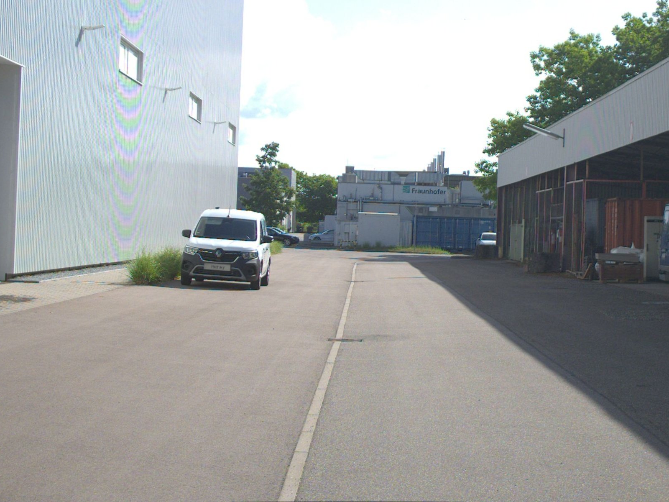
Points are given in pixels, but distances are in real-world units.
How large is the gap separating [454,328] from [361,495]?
13.8 m

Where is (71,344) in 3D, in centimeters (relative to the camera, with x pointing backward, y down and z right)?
(-1662, 107, -304)

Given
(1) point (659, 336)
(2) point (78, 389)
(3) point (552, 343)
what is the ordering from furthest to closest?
(1) point (659, 336) → (3) point (552, 343) → (2) point (78, 389)

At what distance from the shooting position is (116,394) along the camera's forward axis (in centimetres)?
1224

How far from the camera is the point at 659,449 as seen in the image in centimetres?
1008

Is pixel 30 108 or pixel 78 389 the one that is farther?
pixel 30 108

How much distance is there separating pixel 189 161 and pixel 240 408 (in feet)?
139

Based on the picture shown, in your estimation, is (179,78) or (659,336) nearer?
(659,336)

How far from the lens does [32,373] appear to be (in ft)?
43.9

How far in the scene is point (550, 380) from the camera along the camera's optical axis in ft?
47.5

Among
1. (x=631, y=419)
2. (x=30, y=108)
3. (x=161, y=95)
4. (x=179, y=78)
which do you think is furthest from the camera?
(x=179, y=78)

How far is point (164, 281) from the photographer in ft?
103

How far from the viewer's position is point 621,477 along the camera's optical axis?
9.01 metres

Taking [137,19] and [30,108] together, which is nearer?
[30,108]

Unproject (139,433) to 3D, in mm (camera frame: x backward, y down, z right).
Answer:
(-10211, 1287, -1385)

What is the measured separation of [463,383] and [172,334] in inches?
237

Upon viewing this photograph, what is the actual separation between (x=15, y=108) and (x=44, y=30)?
6.19 feet

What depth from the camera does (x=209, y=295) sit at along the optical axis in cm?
2891

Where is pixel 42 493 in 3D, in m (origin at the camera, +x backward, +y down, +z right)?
(-7.83, 1.31, -1.59)

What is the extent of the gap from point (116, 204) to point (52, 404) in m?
28.1

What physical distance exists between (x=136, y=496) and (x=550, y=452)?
3265 millimetres

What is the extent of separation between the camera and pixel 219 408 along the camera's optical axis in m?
11.7

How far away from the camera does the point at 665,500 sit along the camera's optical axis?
8.14 meters
